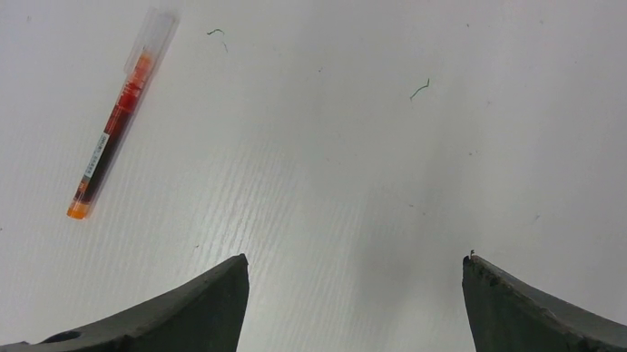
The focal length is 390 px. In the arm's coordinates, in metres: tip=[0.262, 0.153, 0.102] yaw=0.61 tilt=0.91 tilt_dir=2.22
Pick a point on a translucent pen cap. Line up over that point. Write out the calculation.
Translucent pen cap: at (161, 20)
Where the gripper would land: (364, 248)
Error right in the picture ≈ -0.130 m
Error up in the picture ≈ 0.146 m
Picture right, in the arm's axes = (cos(yaw), sin(yaw)) = (cos(0.61), sin(0.61)) = (0.820, 0.573)
Picture up, in the arm's axes = (-sin(yaw), cos(yaw)) = (-0.573, 0.820)
Move = error right × picture right + error up × picture up = -0.130 × (0.820, 0.573) + 0.146 × (-0.573, 0.820) = (-0.190, 0.045) m
Goal = tip + move = (0.262, 0.153) + (-0.190, 0.045) = (0.072, 0.198) m
Distance to move = √((-0.190)² + 0.045²) = 0.195 m
Already lined up (within 0.02 m)? 0.195 ≥ 0.02, so no
